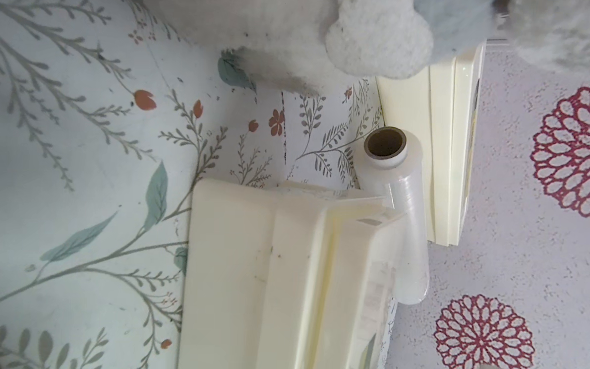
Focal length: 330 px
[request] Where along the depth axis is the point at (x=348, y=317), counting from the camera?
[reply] Seen from the camera, the point at (x=348, y=317) lies at a depth of 12.8 centimetres.
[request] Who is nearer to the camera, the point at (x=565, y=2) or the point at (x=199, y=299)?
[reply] Between the point at (x=565, y=2) and the point at (x=199, y=299), the one that comes first in depth is the point at (x=565, y=2).
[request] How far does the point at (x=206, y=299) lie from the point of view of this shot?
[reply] The point at (x=206, y=299) lies at roughly 15.9 centimetres from the camera.
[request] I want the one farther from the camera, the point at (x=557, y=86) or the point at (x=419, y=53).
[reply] Comparing the point at (x=557, y=86) with the point at (x=419, y=53), the object at greater depth is the point at (x=557, y=86).
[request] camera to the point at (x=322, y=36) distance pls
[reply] From where the picture was taken, the point at (x=322, y=36) is about 12.5 centimetres away.
